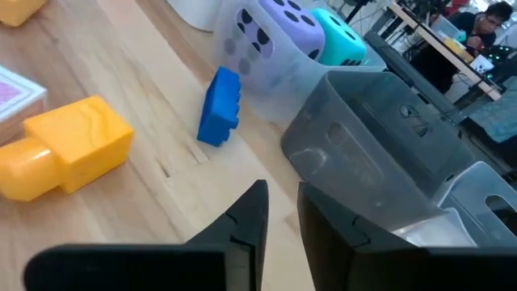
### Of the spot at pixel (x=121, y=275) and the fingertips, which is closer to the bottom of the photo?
The spot at pixel (x=121, y=275) is closer to the bottom edge than the fingertips.

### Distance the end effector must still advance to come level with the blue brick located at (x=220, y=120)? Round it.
10 cm from the fingertips.

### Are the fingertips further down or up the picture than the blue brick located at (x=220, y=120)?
The fingertips are further down in the picture.

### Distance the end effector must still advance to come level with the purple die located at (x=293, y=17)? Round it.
18 cm from the fingertips.

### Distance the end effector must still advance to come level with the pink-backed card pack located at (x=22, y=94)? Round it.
5 cm from the fingertips.

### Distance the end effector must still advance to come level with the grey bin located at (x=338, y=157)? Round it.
10 cm from the fingertips.

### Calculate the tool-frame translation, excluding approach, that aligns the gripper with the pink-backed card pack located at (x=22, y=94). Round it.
Go 14 cm to the left and 3 cm up.

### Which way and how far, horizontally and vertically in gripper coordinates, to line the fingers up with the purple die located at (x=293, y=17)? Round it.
In the gripper's frame, pointing the fingers straight at the purple die located at (x=293, y=17) calls for a shift of 2 cm to the right and 8 cm up.

